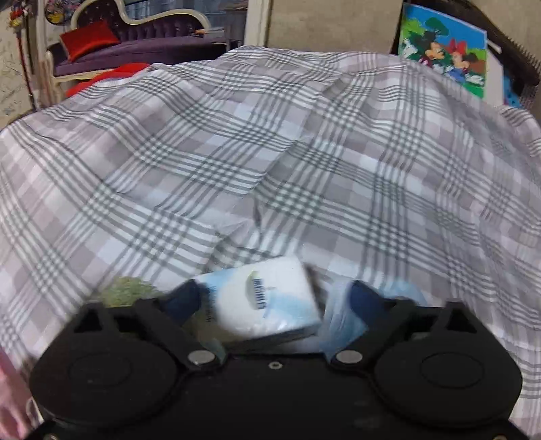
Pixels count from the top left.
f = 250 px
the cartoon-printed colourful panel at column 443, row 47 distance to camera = 40.0 cm
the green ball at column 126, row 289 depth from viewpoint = 11.1 cm
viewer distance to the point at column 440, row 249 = 22.5 cm
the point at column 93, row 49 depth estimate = 106.6 cm
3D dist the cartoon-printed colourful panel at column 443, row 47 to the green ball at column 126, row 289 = 72.4 cm
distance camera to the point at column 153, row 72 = 33.4 cm
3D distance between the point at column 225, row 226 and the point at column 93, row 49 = 190.1 cm
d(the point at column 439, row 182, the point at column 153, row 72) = 47.8 cm
